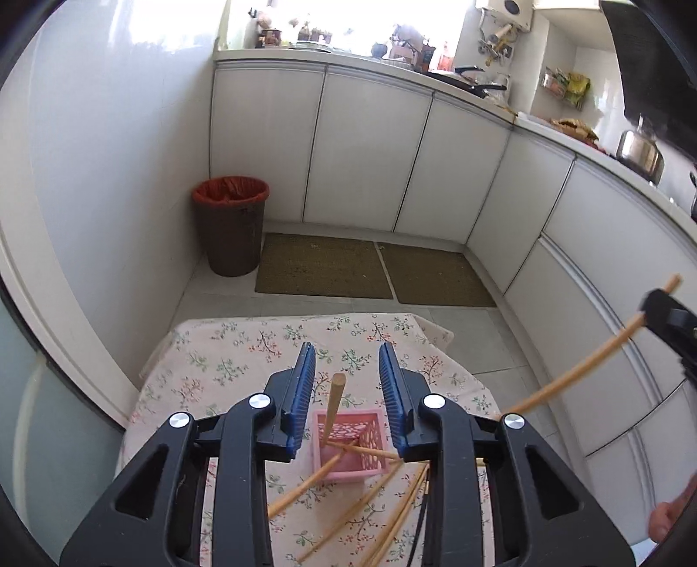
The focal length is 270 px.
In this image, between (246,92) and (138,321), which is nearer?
(138,321)

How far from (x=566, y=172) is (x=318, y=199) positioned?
37.97 inches

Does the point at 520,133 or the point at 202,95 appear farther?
the point at 520,133

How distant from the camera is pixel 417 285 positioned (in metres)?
1.08

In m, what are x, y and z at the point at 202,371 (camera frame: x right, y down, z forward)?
(-0.228, 0.135, 0.359)

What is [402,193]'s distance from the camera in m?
1.07

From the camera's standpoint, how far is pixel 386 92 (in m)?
0.77

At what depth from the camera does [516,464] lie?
0.156ft

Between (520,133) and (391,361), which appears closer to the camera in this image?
(391,361)

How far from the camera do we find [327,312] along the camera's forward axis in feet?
2.87

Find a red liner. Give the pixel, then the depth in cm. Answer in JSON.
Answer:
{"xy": [231, 192], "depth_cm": 88.4}

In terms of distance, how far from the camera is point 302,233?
3.810 feet

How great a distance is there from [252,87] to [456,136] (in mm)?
799

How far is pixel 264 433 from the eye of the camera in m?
0.07

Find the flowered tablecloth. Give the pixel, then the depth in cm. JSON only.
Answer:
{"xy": [226, 349], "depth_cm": 39.8}

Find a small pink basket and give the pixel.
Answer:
(348,468)

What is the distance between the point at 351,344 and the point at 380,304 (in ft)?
1.68

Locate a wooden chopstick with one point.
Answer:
(334, 403)

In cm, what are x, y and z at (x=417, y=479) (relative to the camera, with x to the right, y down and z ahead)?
(9.5, 27.0, 29.3)

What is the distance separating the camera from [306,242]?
1150mm

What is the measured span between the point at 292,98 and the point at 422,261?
88.7cm
